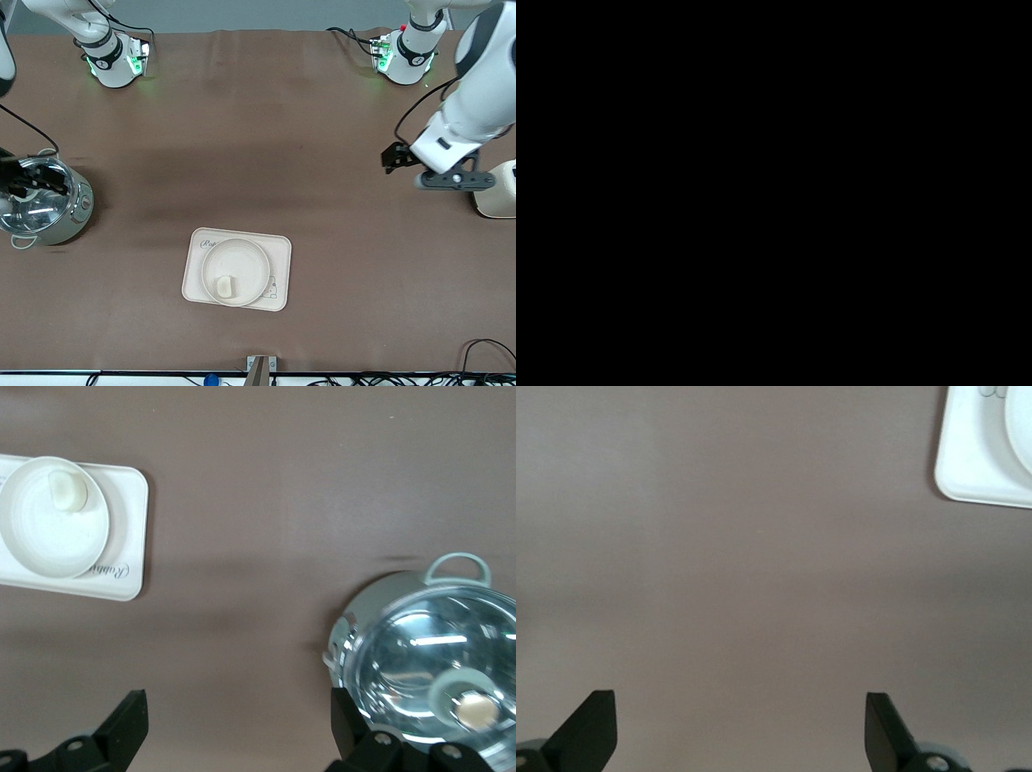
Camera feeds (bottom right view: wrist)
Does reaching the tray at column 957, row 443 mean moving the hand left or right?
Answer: right
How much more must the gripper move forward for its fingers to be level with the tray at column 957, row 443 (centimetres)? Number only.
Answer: 34.8
